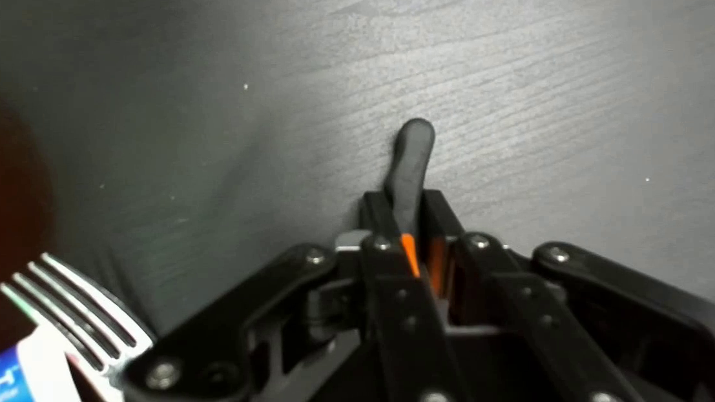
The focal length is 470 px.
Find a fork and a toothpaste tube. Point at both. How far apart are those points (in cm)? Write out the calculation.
Fork: at (62, 301), depth ≈ 16.4 cm
Toothpaste tube: at (25, 377), depth ≈ 15.8 cm
Offset across the image ≈ 2.6 cm
Depth offset = 16.4 - 15.8 = 0.6 cm
Straight-line distance = √(offset across the image² + depth offset²) = √(2.6² + 0.6²) = 2.7 cm
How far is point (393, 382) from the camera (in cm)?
7.4
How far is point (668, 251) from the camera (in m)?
0.174
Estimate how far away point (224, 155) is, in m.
0.179
